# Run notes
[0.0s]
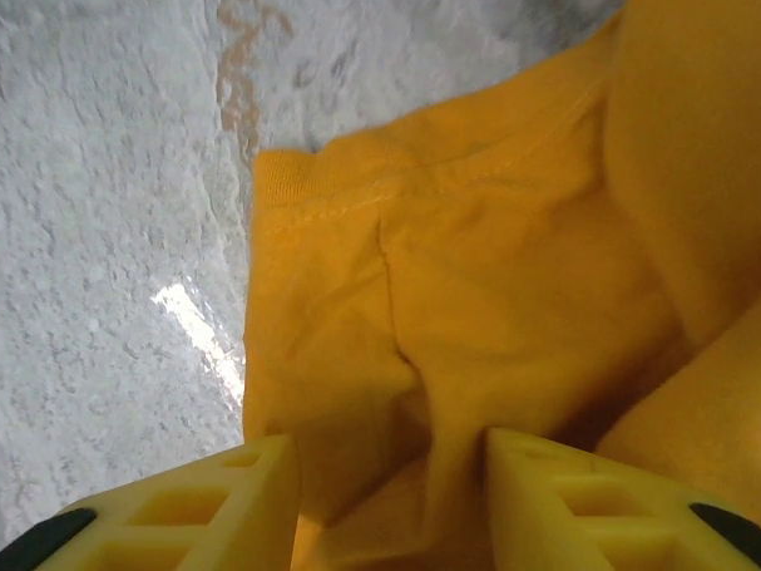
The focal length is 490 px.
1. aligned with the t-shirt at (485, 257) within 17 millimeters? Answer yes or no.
no
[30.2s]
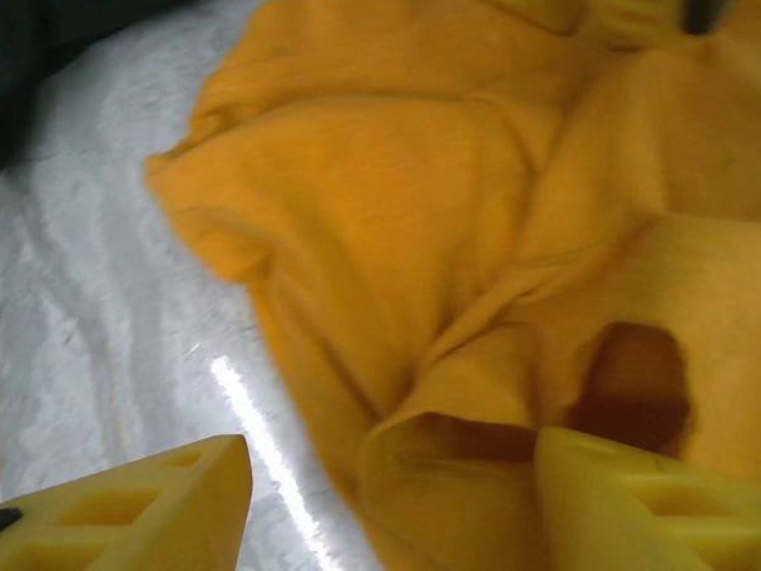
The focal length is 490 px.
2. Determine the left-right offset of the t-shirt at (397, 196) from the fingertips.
It's 2 millimeters to the right.
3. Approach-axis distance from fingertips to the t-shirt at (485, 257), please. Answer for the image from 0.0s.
Approximately 30 millimeters.
